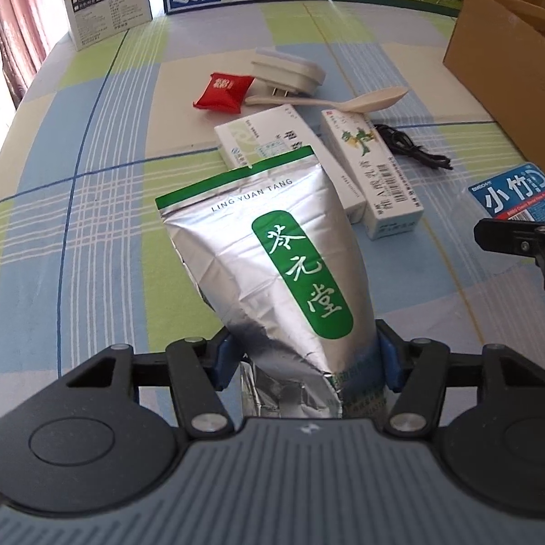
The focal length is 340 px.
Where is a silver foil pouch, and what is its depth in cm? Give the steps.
Location: (269, 263)
Edges: (222, 323), (364, 266)
Apparent size = sqrt((364 - 222)^2 + (323 - 266)^2) = 153 px
Actual size ≈ 5.9 cm
Depth = focal length * actual size / apparent size = 340 * 5.9 / 153 = 13.1 cm
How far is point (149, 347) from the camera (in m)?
0.192
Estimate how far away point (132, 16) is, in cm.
38.6
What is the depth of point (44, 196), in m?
0.241
